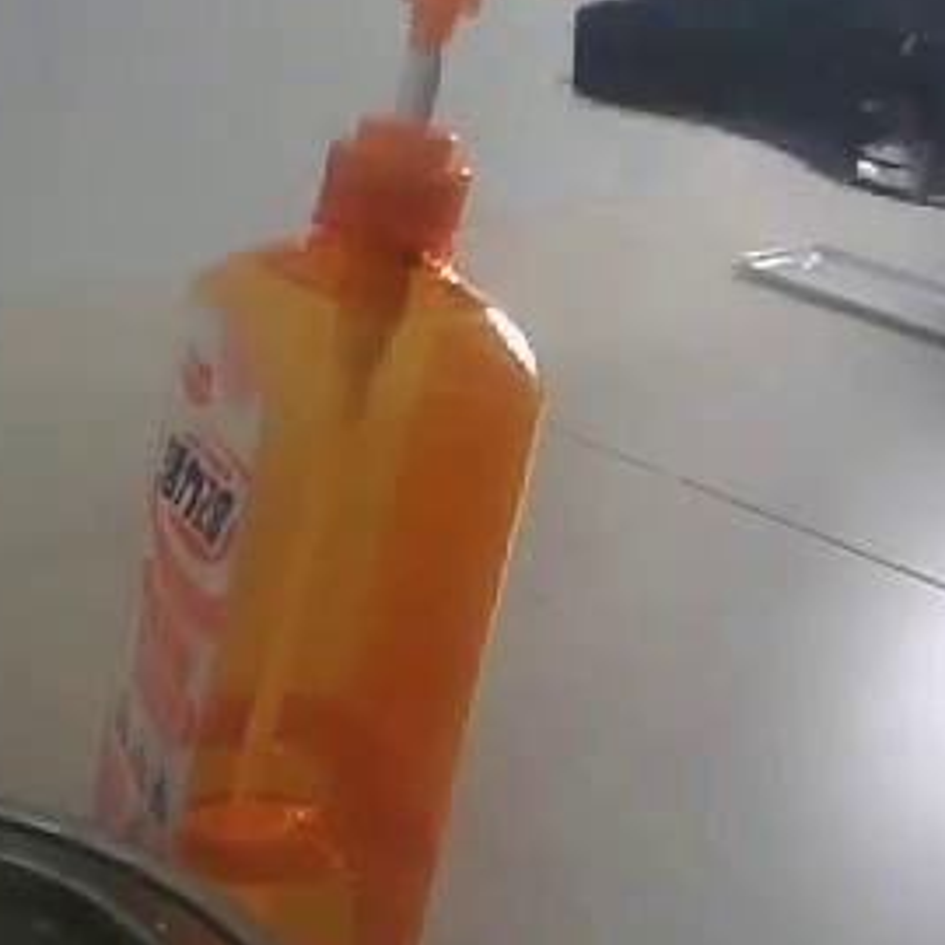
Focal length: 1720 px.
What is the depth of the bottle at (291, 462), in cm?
38.3
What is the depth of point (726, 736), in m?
0.64
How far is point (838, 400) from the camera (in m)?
1.07
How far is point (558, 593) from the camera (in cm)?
72.9
